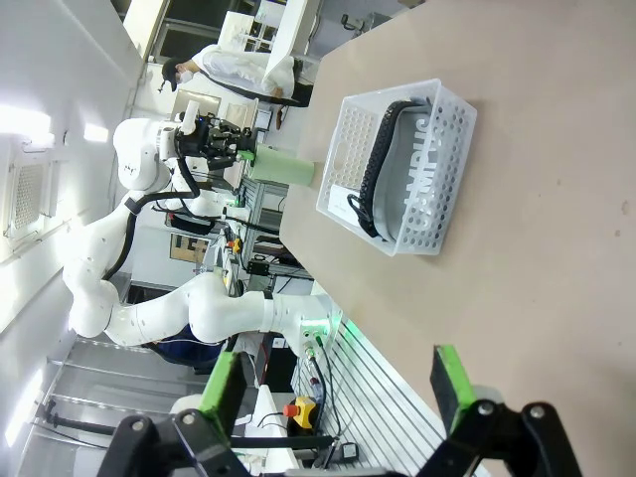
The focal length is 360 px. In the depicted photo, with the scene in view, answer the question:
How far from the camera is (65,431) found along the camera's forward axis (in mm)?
2421

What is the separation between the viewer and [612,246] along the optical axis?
22.5 cm

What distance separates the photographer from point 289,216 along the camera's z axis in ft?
3.484

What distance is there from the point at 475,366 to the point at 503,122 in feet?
0.903

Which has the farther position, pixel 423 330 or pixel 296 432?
pixel 296 432

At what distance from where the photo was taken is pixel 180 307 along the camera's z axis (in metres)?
0.869

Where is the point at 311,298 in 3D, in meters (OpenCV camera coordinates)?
(-0.020, 0.154, 1.027)

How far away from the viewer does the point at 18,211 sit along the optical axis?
1990mm

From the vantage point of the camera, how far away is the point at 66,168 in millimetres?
2771

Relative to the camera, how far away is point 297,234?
97.0cm

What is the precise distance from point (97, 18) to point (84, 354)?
3.465 meters

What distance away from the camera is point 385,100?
52.7cm

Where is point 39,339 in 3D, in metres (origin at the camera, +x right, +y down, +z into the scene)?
(-2.623, 0.884, 2.567)

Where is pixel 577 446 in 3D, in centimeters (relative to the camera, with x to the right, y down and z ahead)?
(22.0, 17.1, 21.2)

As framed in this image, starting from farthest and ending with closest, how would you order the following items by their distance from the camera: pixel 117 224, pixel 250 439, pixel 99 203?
1. pixel 99 203
2. pixel 117 224
3. pixel 250 439

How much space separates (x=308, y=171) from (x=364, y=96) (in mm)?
401

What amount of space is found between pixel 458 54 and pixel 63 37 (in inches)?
115.42

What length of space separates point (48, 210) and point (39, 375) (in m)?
1.604

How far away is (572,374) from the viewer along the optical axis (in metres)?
0.241

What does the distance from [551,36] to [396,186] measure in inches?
10.68

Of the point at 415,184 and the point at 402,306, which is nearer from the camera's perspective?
the point at 415,184

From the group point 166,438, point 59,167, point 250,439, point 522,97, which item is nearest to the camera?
point 166,438

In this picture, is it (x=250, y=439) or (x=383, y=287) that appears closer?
(x=383, y=287)
